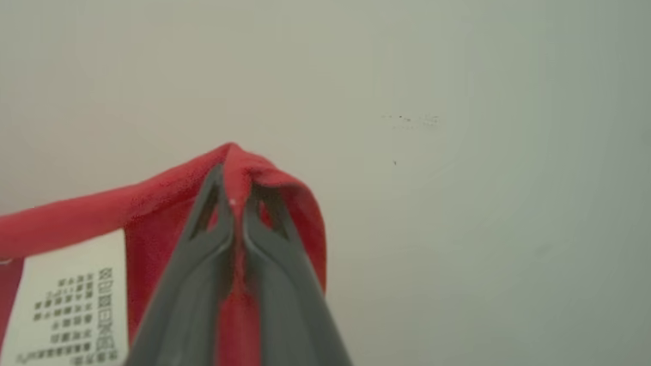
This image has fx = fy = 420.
Question: What distance is the point at (x=355, y=123) from the camera at?
Answer: 30.5 centimeters

Question: Tell me the distance from the camera to the point at (x=593, y=335).
Answer: 31.7 centimeters

Question: What's the range from the camera to the point at (x=419, y=200)?
Answer: 31.1 centimeters

